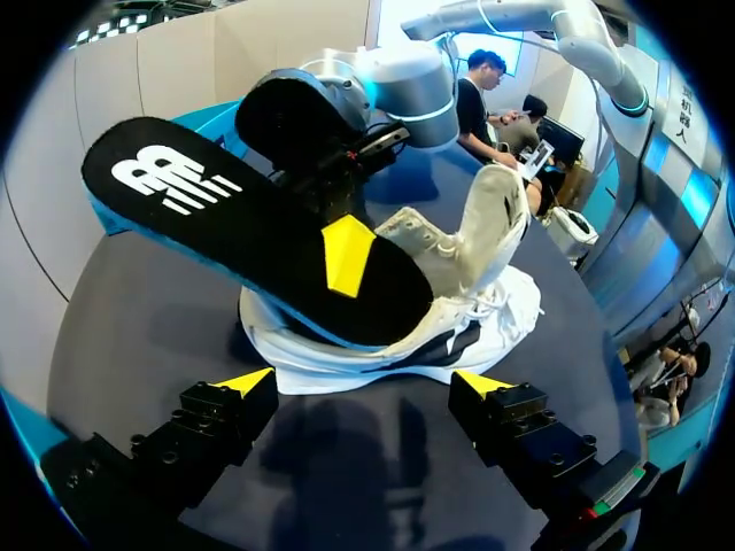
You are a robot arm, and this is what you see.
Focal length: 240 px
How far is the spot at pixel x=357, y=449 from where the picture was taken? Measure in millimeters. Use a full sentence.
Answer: From the lens, the spot at pixel x=357, y=449 is about 164 millimeters away.
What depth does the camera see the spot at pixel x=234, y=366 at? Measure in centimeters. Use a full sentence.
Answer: Measured from the camera, the spot at pixel x=234, y=366 is 19.6 centimeters away.
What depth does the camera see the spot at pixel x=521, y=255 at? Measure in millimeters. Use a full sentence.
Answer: The distance from the camera to the spot at pixel x=521, y=255 is 337 millimeters.
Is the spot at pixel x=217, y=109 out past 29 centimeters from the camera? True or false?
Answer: true
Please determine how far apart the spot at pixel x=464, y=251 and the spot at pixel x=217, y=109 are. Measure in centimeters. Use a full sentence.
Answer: Measured point to point, the spot at pixel x=464, y=251 and the spot at pixel x=217, y=109 are 71.1 centimeters apart.
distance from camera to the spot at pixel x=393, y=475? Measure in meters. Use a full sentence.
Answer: The distance between the lens and the spot at pixel x=393, y=475 is 0.150 meters.
